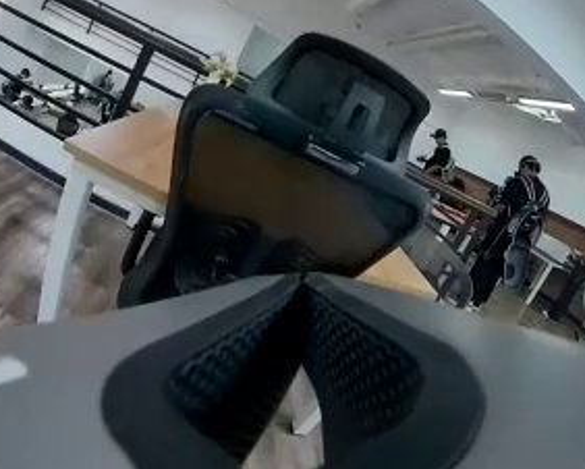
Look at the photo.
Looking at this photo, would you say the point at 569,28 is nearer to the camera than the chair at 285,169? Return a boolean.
false
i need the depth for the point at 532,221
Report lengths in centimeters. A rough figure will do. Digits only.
246
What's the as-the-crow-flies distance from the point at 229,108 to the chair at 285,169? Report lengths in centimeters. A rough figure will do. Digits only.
14
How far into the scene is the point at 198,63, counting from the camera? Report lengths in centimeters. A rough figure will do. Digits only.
143
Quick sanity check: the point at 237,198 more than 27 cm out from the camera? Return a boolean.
true
